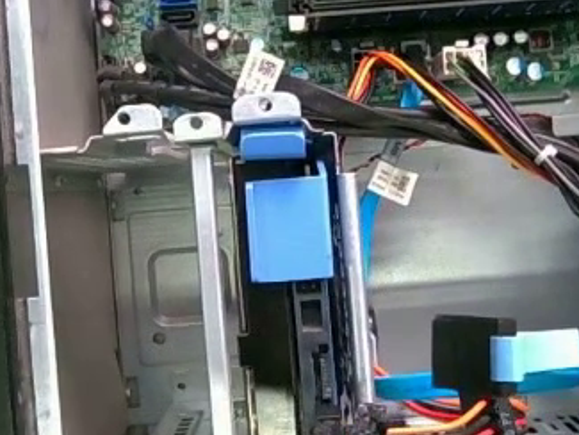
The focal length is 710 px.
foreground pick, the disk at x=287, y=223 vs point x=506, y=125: the disk at x=287, y=223
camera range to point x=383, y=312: 339 mm
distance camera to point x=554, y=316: 339 mm
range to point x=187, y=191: 334 mm
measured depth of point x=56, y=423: 172 mm
